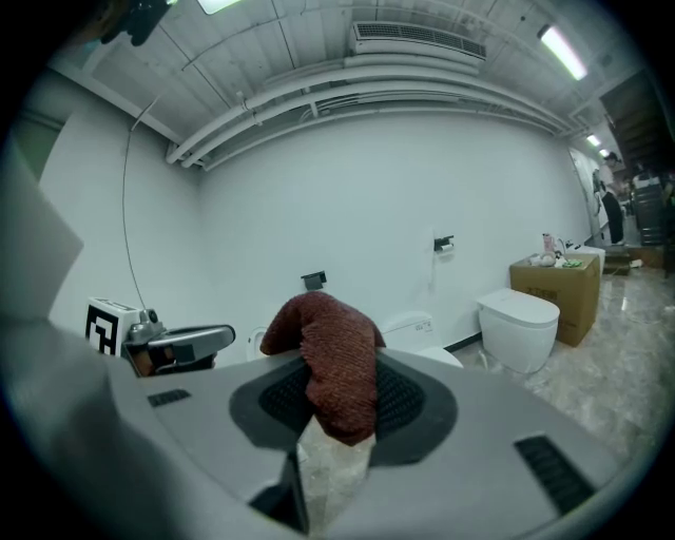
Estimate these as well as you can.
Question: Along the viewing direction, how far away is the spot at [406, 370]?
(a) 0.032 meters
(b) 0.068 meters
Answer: b

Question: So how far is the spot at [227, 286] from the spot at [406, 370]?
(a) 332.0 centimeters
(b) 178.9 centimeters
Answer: b

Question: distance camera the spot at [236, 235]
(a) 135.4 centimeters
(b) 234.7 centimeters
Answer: a

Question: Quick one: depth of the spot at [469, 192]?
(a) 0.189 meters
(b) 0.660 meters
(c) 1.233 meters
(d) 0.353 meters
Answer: c

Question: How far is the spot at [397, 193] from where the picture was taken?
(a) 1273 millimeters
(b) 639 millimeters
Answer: a

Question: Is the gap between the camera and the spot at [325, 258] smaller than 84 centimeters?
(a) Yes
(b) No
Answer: b

